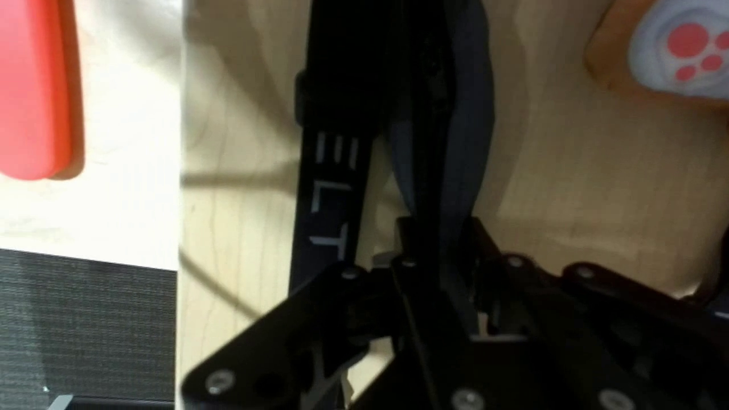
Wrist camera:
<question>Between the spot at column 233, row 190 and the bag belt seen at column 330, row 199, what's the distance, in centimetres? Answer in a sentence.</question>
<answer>In the real scene, the spot at column 233, row 190 and the bag belt seen at column 330, row 199 are separated by 4.0 centimetres, point to point.</answer>
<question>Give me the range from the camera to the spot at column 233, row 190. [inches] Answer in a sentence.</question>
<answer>In this image, the depth of the spot at column 233, row 190 is roughly 6.4 inches.</answer>
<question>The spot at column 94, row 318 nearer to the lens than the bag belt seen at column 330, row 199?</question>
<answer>No.</answer>
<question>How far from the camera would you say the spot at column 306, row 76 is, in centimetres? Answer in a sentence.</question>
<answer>The spot at column 306, row 76 sits 13.5 centimetres from the camera.</answer>
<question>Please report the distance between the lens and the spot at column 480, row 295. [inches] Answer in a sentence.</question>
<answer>The spot at column 480, row 295 sits 5.7 inches from the camera.</answer>
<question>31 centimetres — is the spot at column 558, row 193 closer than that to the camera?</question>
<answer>Yes.</answer>
